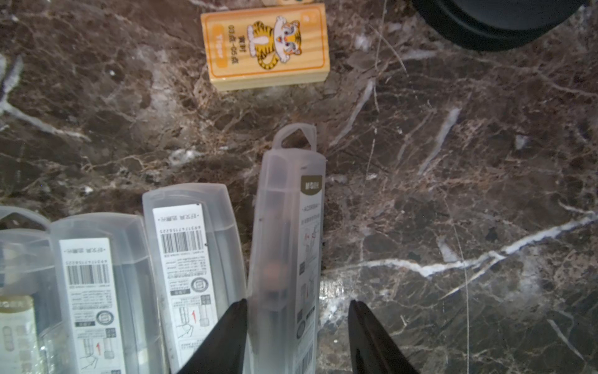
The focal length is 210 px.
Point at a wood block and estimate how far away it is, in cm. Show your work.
Location: (266, 45)
Endpoints: (206, 52), (327, 41)
Size in the image = √((327 − 206)² + (52 − 41)²) = 121 px
Actual size ≈ 6.0 cm
Depth = focal length × actual size / size in the image = 210 × 6.0 / 121 = 10.4 cm
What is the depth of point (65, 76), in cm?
11.2
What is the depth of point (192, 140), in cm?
11.9
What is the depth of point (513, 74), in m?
0.12
